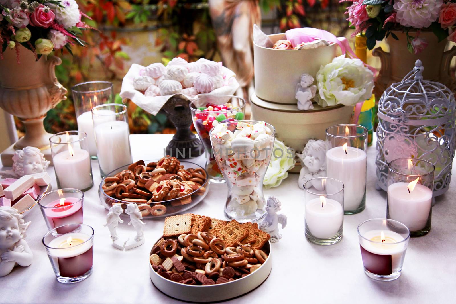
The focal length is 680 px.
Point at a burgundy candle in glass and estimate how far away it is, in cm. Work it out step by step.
Location: (70, 252)
Opposite edges: (70, 224), (71, 282)
Span in pixels = √((71 − 70)² + (282 − 224)²) = 58 px
Physical span ≈ 9.7 cm
Depth = focal length × physical span ÷ span in pixels = 680 × 9.7 ÷ 58 = 113.7 cm
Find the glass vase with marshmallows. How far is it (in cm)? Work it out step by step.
Location: (244, 165)
Opposite edges: (242, 120), (246, 221)
Span in pixels = √((246 − 242)² + (221 − 120)²) = 101 px
Physical span ≈ 18.3 cm
Depth = focal length × physical span ÷ span in pixels = 680 × 18.3 ÷ 101 = 123.2 cm
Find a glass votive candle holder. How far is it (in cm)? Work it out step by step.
Location: (348, 163)
Opposite edges: (342, 125), (355, 212)
Span in pixels = √((355 − 342)² + (212 − 125)²) = 88 px
Physical span ≈ 16.7 cm
Depth = focal length × physical span ÷ span in pixels = 680 × 16.7 ÷ 88 = 129.0 cm
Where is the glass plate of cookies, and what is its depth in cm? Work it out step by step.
Location: (155, 187)
Opposite edges: (98, 190), (208, 184)
Span in pixels = √((208 − 98)² + (190 − 184)²) = 110 px
Physical span ≈ 21.5 cm
Depth = focal length × physical span ÷ span in pixels = 680 × 21.5 ÷ 110 = 132.9 cm
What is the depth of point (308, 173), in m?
1.384
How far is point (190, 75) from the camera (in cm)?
147.2
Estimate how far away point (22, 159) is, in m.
1.425
